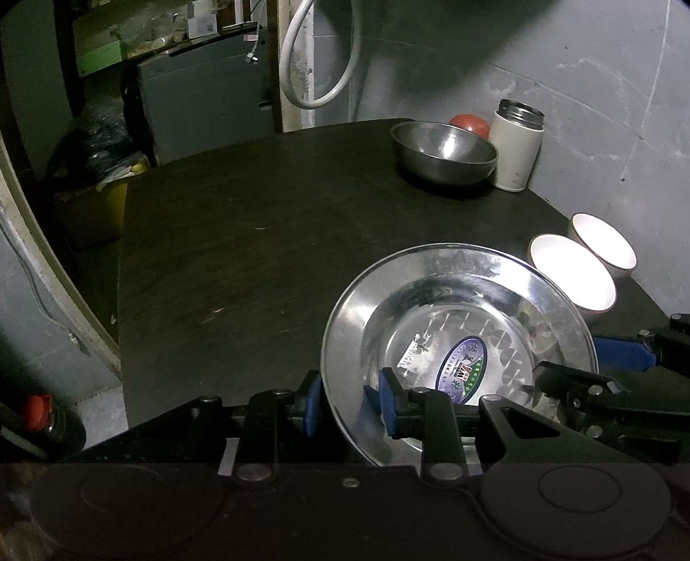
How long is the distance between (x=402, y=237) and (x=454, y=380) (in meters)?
0.15

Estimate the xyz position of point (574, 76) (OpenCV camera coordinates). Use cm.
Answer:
(26.7, -24.6, 25.8)

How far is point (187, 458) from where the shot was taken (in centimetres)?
6.0

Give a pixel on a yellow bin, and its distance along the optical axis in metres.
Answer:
(105, 203), 1.259 metres

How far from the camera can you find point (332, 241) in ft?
0.94

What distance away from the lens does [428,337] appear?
7.61 inches

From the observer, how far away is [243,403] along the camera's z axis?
7.18 inches

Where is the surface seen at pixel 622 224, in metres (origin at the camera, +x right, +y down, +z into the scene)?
(0.323, -0.071, 0.278)

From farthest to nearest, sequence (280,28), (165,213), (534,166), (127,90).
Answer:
1. (127,90)
2. (280,28)
3. (534,166)
4. (165,213)

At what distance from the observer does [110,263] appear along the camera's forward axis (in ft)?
4.29

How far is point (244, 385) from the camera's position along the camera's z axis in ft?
0.62

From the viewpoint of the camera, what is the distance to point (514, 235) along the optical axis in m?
0.31

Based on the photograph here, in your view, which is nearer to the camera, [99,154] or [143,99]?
[143,99]

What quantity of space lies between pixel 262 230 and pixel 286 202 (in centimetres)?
5.0

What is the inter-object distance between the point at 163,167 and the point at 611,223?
23.36 inches

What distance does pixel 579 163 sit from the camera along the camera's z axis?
30.7cm

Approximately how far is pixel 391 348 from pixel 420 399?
9.0 cm

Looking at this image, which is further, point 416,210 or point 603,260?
point 416,210
